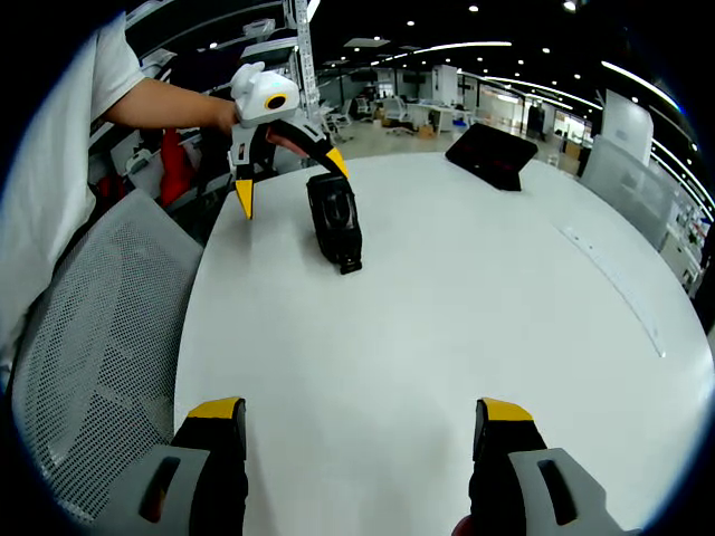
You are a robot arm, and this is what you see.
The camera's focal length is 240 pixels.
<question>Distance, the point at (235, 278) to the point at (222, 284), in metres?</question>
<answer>0.018 m</answer>
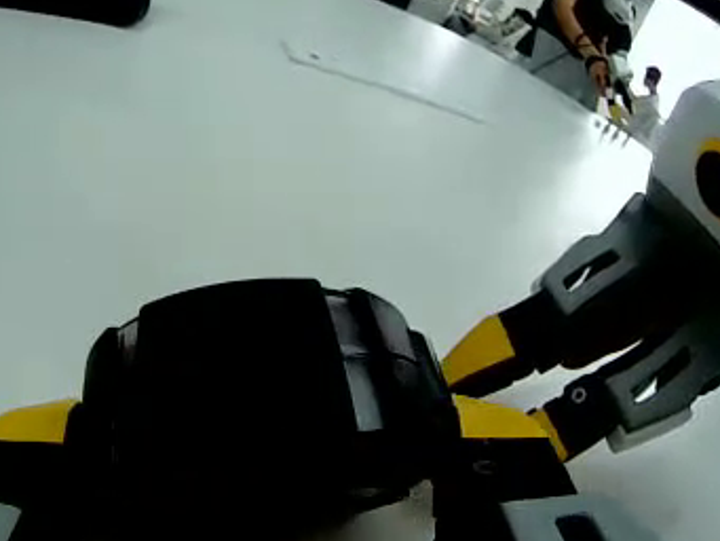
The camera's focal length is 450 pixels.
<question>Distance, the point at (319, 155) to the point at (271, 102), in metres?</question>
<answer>0.069 m</answer>
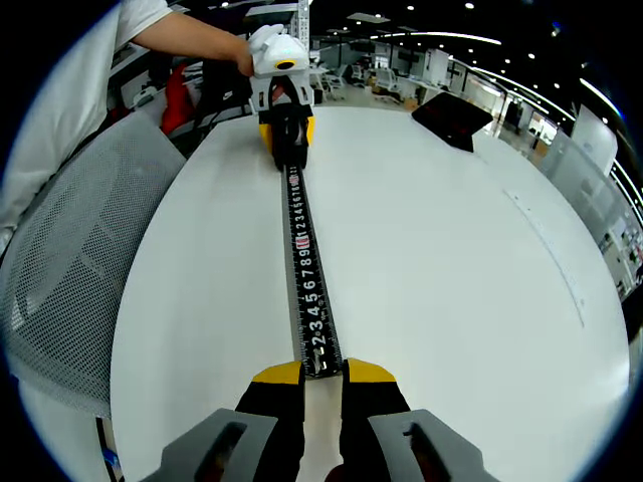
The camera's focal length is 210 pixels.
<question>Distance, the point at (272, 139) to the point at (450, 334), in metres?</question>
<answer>0.307 m</answer>
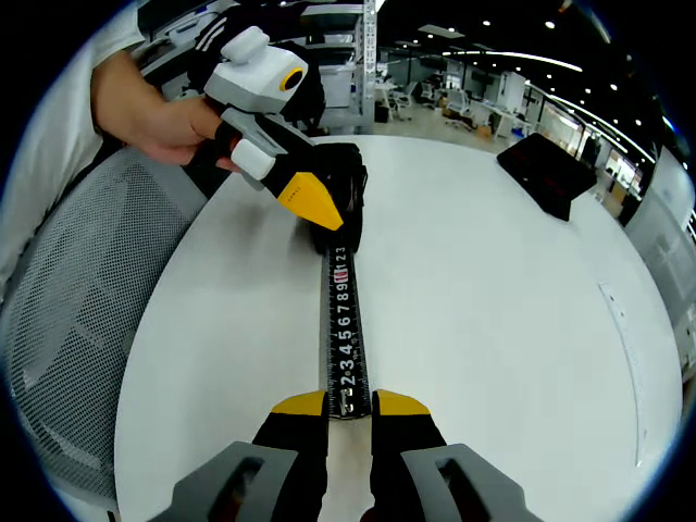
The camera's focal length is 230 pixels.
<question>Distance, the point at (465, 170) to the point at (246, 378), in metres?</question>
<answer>0.450 m</answer>
